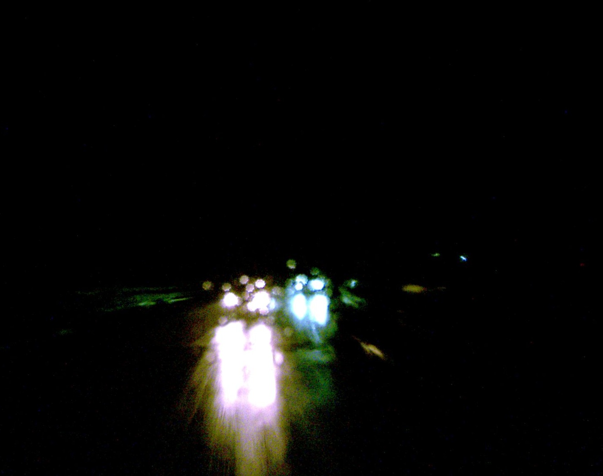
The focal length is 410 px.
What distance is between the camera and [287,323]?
544 inches

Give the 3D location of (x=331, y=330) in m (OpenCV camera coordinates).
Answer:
(0.87, 2.68, 12.12)

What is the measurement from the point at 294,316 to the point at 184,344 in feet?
22.3

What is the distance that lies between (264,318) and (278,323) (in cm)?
209

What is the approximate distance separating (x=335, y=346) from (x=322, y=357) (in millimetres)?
1245

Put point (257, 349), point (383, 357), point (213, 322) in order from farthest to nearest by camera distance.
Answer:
1. point (213, 322)
2. point (257, 349)
3. point (383, 357)

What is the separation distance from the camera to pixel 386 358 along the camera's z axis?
8185mm

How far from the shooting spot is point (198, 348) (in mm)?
9228

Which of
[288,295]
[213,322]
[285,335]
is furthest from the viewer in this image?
[288,295]

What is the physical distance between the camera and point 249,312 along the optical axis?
56.4 ft

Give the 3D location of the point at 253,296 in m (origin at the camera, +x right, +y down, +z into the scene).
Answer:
(-1.88, 2.34, 16.45)

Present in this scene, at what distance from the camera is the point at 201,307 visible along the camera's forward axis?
20892mm

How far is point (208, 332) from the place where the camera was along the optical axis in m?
11.9

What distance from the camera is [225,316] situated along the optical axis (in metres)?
15.1

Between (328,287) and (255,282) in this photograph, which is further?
(328,287)

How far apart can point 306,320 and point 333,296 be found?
11.7m

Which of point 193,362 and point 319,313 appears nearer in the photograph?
point 193,362

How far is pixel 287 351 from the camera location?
926 cm

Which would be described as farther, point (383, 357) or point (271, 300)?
point (271, 300)

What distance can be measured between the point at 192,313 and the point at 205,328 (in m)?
5.42

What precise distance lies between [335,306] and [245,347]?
32.9 ft

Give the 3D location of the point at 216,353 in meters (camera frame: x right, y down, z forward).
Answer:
(-1.83, 2.53, 8.76)

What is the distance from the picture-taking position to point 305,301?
23.2 meters
